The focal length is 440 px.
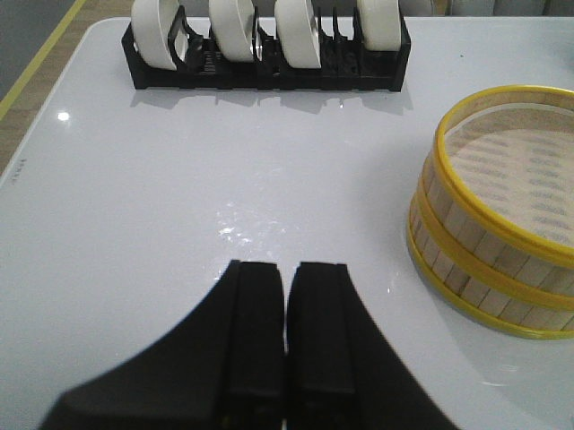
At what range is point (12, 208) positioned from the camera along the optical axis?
51.6cm

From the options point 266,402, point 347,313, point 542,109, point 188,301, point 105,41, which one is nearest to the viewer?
point 266,402

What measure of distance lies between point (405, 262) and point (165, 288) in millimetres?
250

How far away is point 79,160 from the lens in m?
0.568

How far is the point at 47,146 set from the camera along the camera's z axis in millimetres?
585

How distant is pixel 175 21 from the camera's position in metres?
0.663

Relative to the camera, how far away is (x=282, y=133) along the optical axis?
1.980 feet

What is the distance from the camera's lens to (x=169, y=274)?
0.456 metres

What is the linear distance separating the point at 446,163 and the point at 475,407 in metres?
0.206

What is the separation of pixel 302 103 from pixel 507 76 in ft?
1.069

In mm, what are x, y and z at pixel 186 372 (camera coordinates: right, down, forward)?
(-16, 29, 72)

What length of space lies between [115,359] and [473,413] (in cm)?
31.2

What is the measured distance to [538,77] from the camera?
688mm

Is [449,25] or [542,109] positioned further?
[449,25]

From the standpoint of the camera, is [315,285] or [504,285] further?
[504,285]

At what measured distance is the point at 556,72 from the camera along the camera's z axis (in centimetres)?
69.9

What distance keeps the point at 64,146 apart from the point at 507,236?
1.749ft

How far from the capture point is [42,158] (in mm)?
571

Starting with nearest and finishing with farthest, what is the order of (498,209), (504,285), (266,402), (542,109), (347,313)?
(266,402) → (347,313) → (504,285) → (498,209) → (542,109)

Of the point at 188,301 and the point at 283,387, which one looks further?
the point at 188,301

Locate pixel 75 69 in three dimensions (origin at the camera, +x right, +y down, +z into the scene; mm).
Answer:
(-336, -200, 703)

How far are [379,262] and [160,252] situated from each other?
23.4cm

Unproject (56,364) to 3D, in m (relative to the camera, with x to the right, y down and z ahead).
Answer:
(-0.206, 0.151, 0.396)
